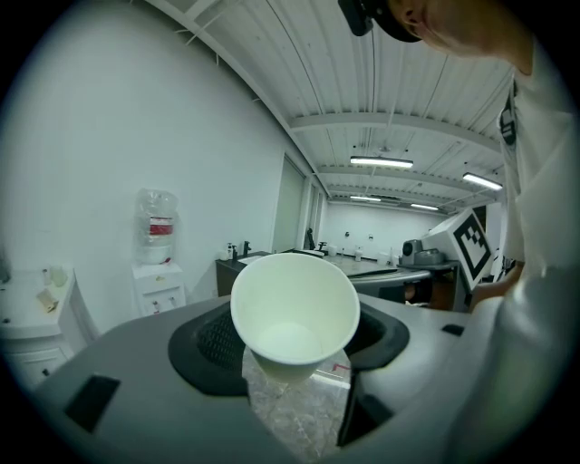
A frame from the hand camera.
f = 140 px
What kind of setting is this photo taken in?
an indoor room with white walls
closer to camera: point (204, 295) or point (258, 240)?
point (204, 295)
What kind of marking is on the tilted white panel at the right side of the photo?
a black and white square marker pattern
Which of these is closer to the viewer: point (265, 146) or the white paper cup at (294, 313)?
white paper cup at (294, 313)
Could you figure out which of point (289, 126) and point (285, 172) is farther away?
point (285, 172)
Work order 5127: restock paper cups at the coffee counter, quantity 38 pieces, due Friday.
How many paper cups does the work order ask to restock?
38 pieces
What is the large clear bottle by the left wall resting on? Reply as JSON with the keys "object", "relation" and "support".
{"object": "large clear bottle", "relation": "on", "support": "white water dispenser"}
